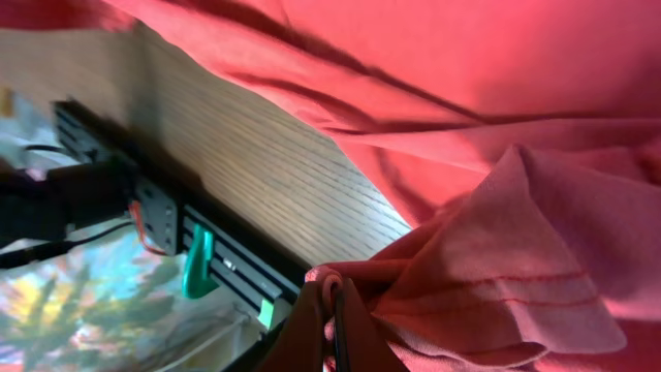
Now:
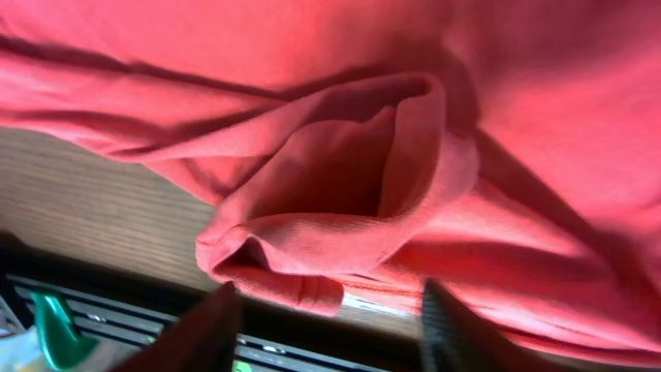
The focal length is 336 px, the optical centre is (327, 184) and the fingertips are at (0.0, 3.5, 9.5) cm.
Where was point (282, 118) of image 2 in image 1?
[484, 137]
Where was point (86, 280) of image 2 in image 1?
[236, 230]
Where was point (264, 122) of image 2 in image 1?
[466, 136]
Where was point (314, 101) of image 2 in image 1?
[521, 128]
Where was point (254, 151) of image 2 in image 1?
[447, 159]
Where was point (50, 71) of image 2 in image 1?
[309, 61]
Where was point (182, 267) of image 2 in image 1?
[319, 248]
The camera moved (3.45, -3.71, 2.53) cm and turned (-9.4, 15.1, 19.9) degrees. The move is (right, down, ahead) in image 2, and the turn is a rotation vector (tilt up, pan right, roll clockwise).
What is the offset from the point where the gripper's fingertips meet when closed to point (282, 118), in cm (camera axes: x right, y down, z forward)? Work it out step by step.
Match in image 1: (484, 137)
Lens distortion: small
Corrected for the turn = (484, 137) rotated by (9.4, -15.1, -19.9) degrees = (359, 50)
Parallax in x = 359 - 282 = 77 px
Pixels from centre = 359 - 327 = 32 px
Depth = (focal length × move right - pixels from centre × move ahead) / parallax = (336 × 3.45 - 32 × 2.53) / 77 = (1159.2 - 80.96) / 77 = 1078.24 / 77 = 14.0 cm
Right of the camera = (x - centre x) × depth / focal length = (282 - 327) × 14.0 / 336 = -1.9 cm
Down from the camera = (y - centre y) × depth / focal length = (118 - 184) × 14.0 / 336 = -2.8 cm
From the fingertips = (right, down, depth) - fingertips = (-1.9, -2.8, 14.0) - (0.0, 3.5, 9.5) = (-1.9, -6.3, 4.5) cm
Between the fingers? no
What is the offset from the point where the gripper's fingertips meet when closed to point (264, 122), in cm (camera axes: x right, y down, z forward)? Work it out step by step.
Match in image 1: (466, 136)
Lens distortion: small
Corrected for the turn = (466, 136) rotated by (9.4, -15.1, -19.9) degrees = (343, 54)
Parallax in x = 343 - 264 = 79 px
Pixels from centre = 343 - 327 = 16 px
Depth = (focal length × move right - pixels from centre × move ahead) / parallax = (336 × 3.45 - 16 × 2.53) / 79 = (1159.2 - 40.48) / 79 = 1118.72 / 79 = 14.2 cm
Right of the camera = (x - centre x) × depth / focal length = (264 - 327) × 14.2 / 336 = -2.7 cm
Down from the camera = (y - centre y) × depth / focal length = (122 - 184) × 14.2 / 336 = -2.6 cm
From the fingertips = (right, down, depth) - fingertips = (-2.7, -2.6, 14.2) - (0.0, 3.5, 9.5) = (-2.7, -6.1, 4.7) cm
Between the fingers? no
